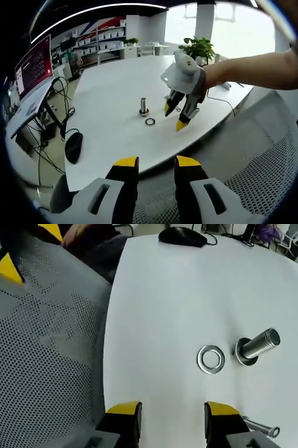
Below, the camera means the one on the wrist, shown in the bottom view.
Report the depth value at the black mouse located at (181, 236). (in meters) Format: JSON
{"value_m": 0.231}
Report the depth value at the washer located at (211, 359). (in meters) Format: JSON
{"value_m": 0.151}
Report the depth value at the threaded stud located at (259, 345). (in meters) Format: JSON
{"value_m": 0.095}
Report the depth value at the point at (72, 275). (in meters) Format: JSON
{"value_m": 0.174}
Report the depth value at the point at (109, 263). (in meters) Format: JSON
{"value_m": 0.554}
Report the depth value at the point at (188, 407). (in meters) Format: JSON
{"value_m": 0.134}
